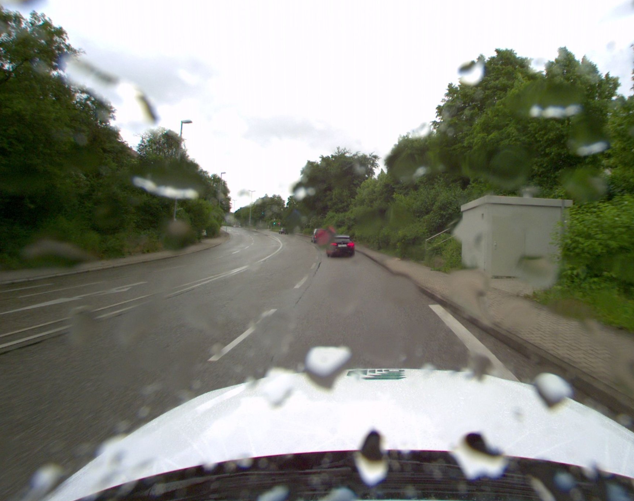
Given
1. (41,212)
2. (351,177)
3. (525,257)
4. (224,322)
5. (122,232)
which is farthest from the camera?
(351,177)

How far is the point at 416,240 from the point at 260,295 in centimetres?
1266

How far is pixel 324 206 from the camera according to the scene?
7965 cm

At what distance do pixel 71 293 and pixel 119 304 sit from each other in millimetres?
3217

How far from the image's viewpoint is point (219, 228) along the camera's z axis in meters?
55.9

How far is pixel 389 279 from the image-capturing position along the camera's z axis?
12.0 meters

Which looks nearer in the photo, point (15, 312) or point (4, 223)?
point (15, 312)

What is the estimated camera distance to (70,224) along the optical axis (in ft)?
63.7

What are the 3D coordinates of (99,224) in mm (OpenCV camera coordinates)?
(-11985, -1535, 22109)

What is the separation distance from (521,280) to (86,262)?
20.6m

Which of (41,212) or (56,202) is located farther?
(41,212)

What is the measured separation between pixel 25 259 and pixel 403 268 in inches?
624

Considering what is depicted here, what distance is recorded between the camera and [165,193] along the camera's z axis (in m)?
28.3

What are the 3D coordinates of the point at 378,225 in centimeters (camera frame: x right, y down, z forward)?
(589, -231, 3214)

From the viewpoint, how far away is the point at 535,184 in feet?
55.2

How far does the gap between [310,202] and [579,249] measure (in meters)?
72.1

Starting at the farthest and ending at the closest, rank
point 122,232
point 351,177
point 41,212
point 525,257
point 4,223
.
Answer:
point 351,177 → point 122,232 → point 41,212 → point 4,223 → point 525,257

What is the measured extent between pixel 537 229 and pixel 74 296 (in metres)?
14.2

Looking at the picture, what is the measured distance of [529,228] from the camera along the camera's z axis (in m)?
11.0

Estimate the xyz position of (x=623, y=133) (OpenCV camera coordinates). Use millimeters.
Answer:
(8658, -3262, 8627)

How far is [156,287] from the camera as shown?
11897 mm

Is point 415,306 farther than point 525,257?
No

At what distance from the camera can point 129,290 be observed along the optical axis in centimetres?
1147
